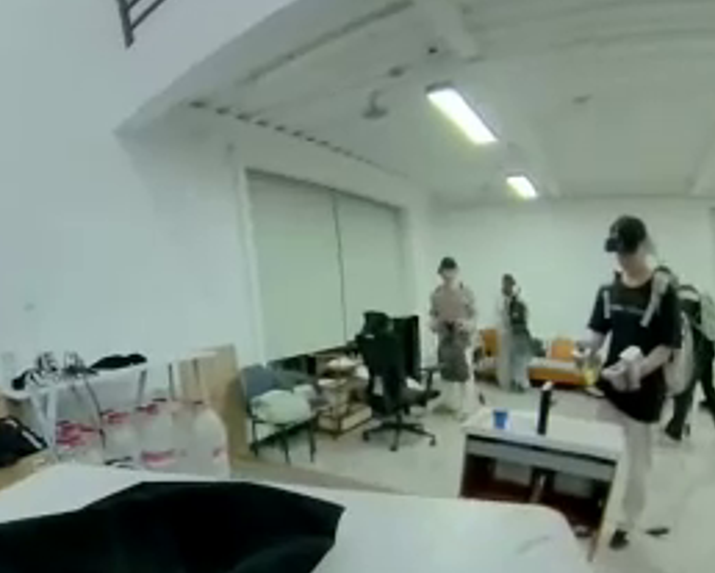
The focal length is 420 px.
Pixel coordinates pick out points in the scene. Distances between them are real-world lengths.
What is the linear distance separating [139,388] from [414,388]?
2.272m

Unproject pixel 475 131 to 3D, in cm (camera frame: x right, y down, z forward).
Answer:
(92.2, -118.1, 359.4)

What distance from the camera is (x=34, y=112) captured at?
2.144m

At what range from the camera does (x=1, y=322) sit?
176.3cm

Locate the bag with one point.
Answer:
[73, 560]

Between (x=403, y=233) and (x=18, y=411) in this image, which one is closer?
(x=18, y=411)

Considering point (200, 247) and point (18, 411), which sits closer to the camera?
point (18, 411)

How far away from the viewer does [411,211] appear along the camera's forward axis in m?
6.136

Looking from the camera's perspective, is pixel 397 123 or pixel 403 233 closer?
pixel 397 123

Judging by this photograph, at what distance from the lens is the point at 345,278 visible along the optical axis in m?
5.041

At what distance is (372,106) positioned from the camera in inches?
123.22

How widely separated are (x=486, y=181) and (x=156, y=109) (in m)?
4.285

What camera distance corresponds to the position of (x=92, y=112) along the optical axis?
2492mm

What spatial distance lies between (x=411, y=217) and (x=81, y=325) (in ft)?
15.195

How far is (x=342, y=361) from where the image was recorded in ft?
14.143

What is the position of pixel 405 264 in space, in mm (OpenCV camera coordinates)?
(614, -284, 5977)

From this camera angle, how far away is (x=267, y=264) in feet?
12.752

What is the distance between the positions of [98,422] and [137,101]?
6.593 feet
